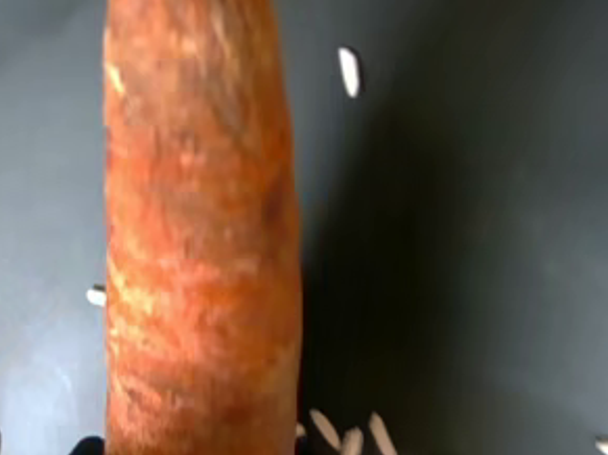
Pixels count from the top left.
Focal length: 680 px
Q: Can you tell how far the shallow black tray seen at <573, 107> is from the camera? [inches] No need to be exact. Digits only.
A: 4
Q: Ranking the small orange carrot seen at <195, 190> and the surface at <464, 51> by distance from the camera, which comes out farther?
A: surface at <464, 51>
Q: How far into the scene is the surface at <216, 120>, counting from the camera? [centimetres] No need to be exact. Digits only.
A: 7
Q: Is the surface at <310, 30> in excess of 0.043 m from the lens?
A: yes
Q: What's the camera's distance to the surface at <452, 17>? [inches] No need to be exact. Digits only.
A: 4
